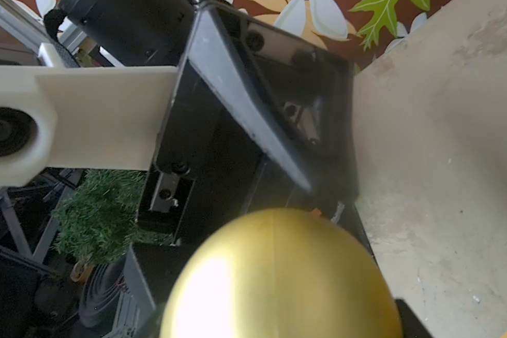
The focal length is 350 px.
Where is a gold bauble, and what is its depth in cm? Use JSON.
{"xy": [281, 336], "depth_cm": 6.8}
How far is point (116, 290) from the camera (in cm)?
103.4
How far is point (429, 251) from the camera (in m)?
0.417
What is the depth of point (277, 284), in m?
0.072
